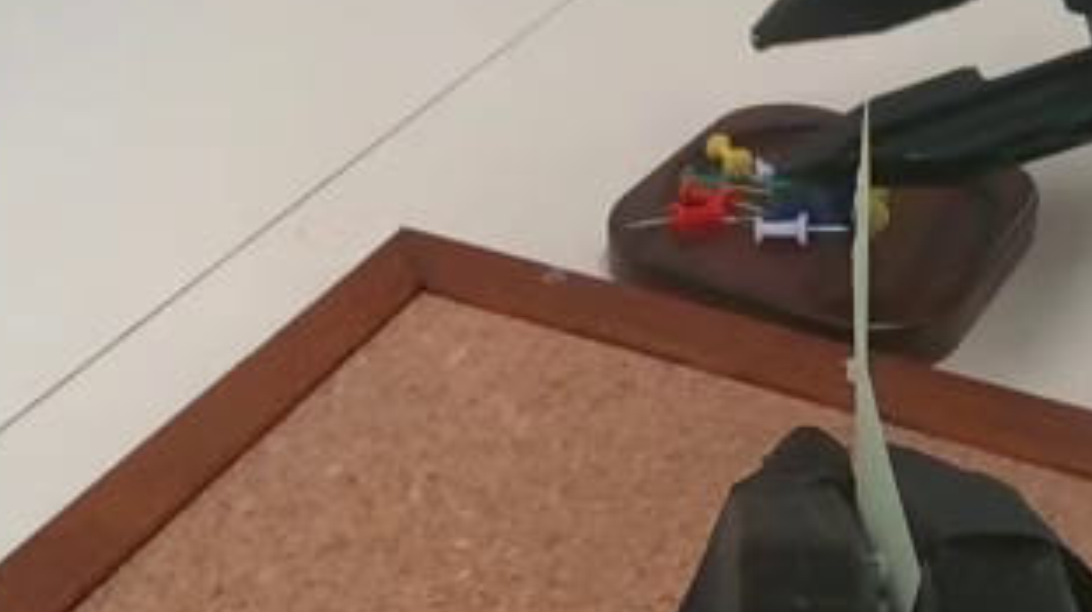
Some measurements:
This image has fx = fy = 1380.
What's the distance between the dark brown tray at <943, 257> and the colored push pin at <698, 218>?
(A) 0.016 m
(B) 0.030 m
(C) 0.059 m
C
